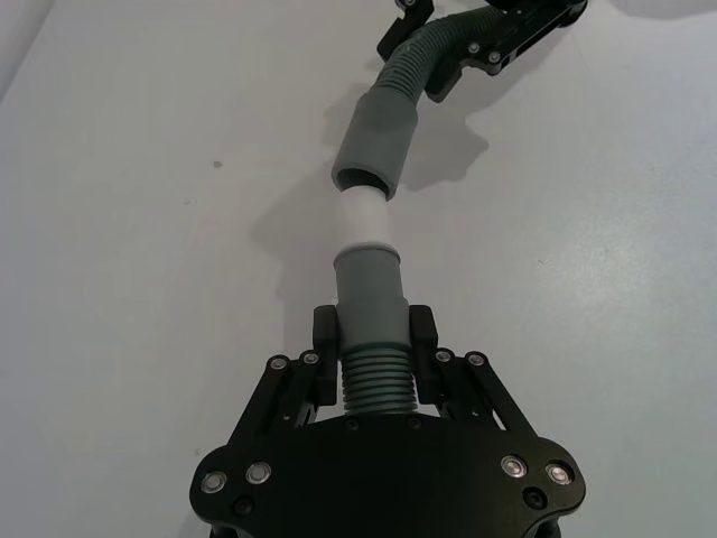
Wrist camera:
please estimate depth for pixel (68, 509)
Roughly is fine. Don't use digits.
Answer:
Twenty centimetres.
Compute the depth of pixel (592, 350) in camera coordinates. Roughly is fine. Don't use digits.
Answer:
Twenty centimetres.
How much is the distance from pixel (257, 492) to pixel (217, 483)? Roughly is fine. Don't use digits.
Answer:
One centimetre.
